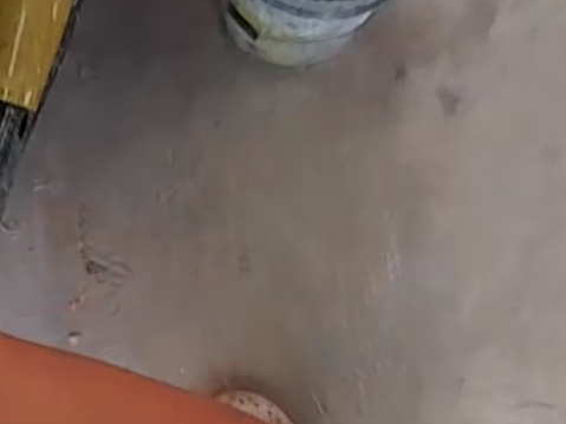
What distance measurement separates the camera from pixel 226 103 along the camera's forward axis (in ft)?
4.502

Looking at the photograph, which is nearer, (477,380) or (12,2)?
(12,2)

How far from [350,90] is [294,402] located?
56.3 centimetres

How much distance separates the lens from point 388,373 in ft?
4.324

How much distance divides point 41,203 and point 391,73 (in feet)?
2.240

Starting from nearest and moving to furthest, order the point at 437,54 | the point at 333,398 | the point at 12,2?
the point at 12,2
the point at 333,398
the point at 437,54

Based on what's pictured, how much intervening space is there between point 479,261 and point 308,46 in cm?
47.6

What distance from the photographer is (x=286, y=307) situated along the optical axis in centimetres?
135.0

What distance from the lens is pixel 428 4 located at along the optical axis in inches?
57.93

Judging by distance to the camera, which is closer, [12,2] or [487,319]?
[12,2]

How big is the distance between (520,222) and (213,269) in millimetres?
534

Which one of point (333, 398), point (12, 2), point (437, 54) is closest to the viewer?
point (12, 2)

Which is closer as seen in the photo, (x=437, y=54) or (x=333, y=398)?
(x=333, y=398)

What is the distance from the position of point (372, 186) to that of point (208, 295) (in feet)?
1.157

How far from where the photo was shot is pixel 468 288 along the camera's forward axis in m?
1.388

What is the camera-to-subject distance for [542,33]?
1469 millimetres

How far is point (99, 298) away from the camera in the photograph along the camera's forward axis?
4.117 ft

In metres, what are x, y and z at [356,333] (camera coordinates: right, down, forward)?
(0.114, 0.207, 1.341)

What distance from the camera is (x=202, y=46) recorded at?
4.505 ft

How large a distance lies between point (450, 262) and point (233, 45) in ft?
1.773

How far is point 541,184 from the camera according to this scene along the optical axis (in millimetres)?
1427

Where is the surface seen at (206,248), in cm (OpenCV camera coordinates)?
(-14.3, 6.6, 134.3)

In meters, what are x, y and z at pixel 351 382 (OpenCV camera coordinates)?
(0.104, 0.285, 1.322)
